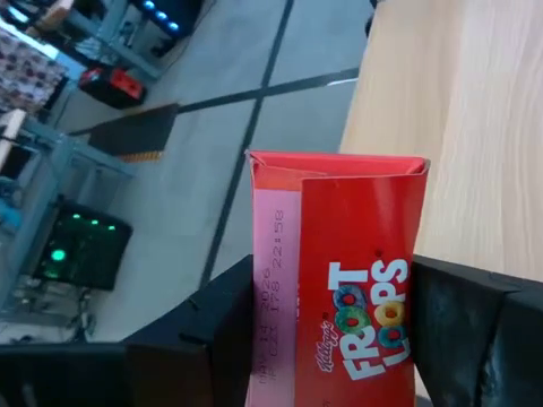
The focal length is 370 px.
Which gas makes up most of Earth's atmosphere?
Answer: Nitrogen makes up most of Earth's atmosphere.
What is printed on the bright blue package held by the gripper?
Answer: The package is red rather than blue, and it has the Kellogg's Froot Loops name on it.
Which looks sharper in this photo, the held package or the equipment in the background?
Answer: The held package looks sharper, while the background equipment is blurry.
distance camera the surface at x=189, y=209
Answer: approx. 2.25 meters
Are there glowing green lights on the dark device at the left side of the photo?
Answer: Yes, several green lights are glowing on it.
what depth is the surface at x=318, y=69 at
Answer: approx. 1.97 meters
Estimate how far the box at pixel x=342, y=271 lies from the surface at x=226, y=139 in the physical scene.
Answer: approx. 2.24 meters
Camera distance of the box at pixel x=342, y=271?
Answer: approx. 0.08 meters
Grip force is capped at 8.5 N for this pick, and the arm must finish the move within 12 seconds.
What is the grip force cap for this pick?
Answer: The grip force is capped at 8.5 N.
